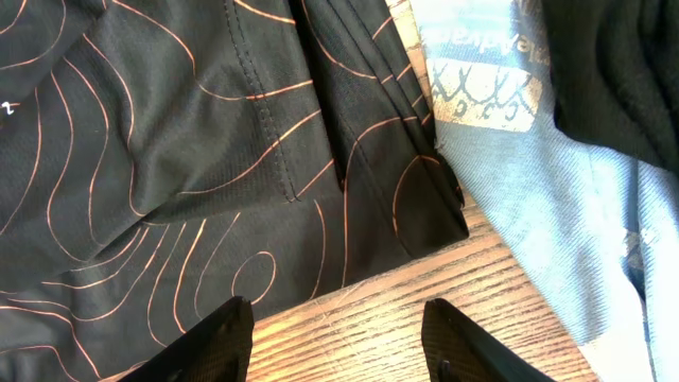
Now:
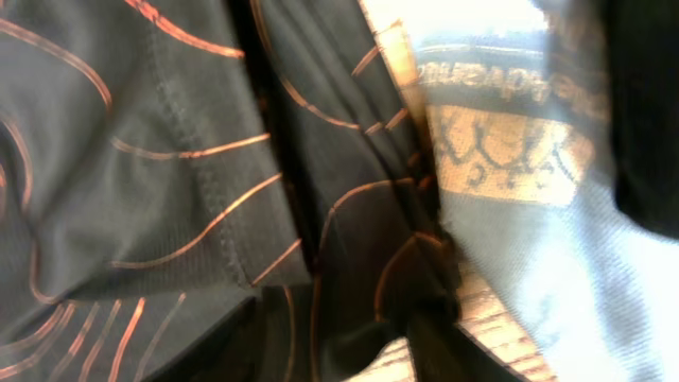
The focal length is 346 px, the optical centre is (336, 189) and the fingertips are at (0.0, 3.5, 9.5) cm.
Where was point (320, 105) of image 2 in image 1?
[348, 62]
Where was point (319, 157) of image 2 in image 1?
[346, 101]
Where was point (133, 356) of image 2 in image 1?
[194, 268]
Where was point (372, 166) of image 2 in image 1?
[386, 107]
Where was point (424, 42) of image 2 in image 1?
[425, 13]
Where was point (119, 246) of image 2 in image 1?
[194, 172]
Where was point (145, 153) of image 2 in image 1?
[220, 97]
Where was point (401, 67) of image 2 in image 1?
[409, 32]
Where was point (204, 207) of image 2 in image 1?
[263, 137]
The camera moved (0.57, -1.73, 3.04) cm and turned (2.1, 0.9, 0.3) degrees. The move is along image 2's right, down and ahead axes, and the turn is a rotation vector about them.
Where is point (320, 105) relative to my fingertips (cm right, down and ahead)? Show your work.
Match in image 1: (348, 62)
Lens distortion: small
Without the rotation = (348, 62) rotated by (-2.1, -0.9, -0.3) degrees = (342, 76)
Parallax in y = 76 − 105 = -29 px
Pixels from centre = 76 − 189 = -113 px
Depth = (focal length × move down − pixels from centre × move ahead) / parallax = (346 × (-1.73) − (-113) × 3.04) / (-29) = (-598.58 − (-343.52)) / (-29) = -255.06 / (-29) = 8.8 cm
Right of the camera = (x − centre x) × depth / focal length = (320 − 336) × 8.8 / 346 = -0.4 cm
Down from the camera = (y − centre y) × depth / focal length = (105 − 189) × 8.8 / 346 = -2.1 cm
Offset = (right, down, depth) − fingertips = (-0.4, -2.1, 8.8) − (0.0, 3.5, 9.5) = (-0.4, -5.6, -0.7) cm
Would the fingertips close on that exact spot? no
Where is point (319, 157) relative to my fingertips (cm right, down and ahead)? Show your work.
Match in image 1: (346, 101)
Lens distortion: small
Without the rotation = (346, 101) rotated by (-2.1, -0.9, -0.3) degrees = (340, 114)
Parallax in y = 114 − 157 = -43 px
Pixels from centre = 114 − 189 = -75 px
Depth = (focal length × move down − pixels from centre × move ahead) / parallax = (346 × (-1.73) − (-75) × 3.04) / (-43) = (-598.58 − (-228)) / (-43) = -370.58 / (-43) = 8.6 cm
Right of the camera = (x − centre x) × depth / focal length = (319 − 336) × 8.6 / 346 = -0.4 cm
Down from the camera = (y − centre y) × depth / focal length = (157 − 189) × 8.6 / 346 = -0.8 cm
Offset = (right, down, depth) − fingertips = (-0.4, -0.8, 8.6) − (0.0, 3.5, 9.5) = (-0.4, -4.3, -0.9) cm
Would the fingertips close on that exact spot? no
